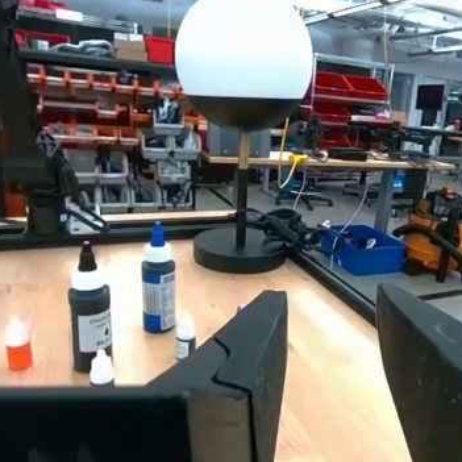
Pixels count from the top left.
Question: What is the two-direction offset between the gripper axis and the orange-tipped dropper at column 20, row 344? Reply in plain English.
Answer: It's 0.258 m left and 0.178 m down in the gripper's frame.

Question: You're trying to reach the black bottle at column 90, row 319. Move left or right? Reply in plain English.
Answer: It's left for the black bottle at column 90, row 319.

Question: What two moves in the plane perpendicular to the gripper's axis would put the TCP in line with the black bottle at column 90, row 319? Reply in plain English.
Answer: The in-plane displacement from the gripper axis to the black bottle at column 90, row 319 amounts to 0.192 m left and 0.155 m down.

